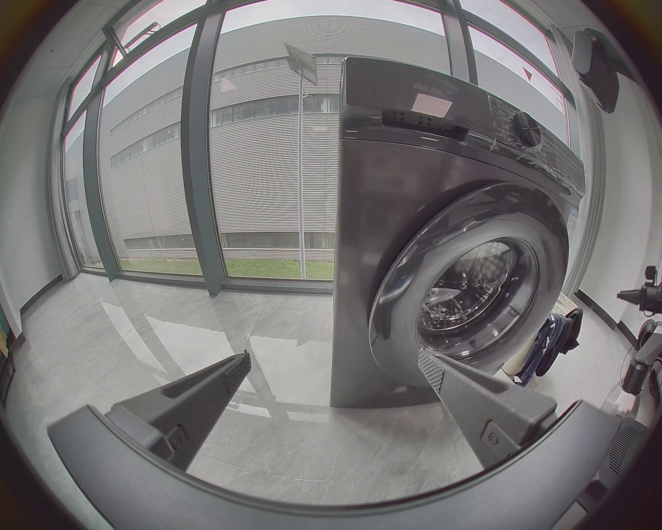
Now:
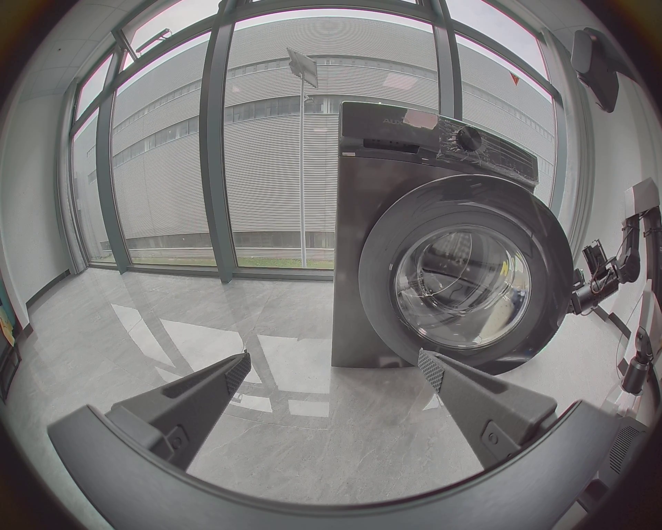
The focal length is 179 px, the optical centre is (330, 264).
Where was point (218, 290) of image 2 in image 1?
[206, 304]
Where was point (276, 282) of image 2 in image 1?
[269, 296]
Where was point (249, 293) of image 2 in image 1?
[239, 309]
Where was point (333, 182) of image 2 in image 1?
[334, 181]
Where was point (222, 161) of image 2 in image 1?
[208, 160]
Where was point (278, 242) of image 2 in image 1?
[271, 250]
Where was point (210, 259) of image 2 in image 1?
[198, 268]
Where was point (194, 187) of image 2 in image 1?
[179, 190]
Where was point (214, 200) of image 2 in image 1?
[199, 204]
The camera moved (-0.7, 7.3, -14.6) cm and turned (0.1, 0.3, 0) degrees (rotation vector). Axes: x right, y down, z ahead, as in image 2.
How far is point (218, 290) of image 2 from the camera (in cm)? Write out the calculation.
Match in image 1: (206, 304)
Lens distortion: too large to triangulate
Depth by eye ≈ 111.9 cm
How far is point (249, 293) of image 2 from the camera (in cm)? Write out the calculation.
Match in image 1: (239, 309)
Lens distortion: too large to triangulate
Depth by eye ≈ 111.3 cm
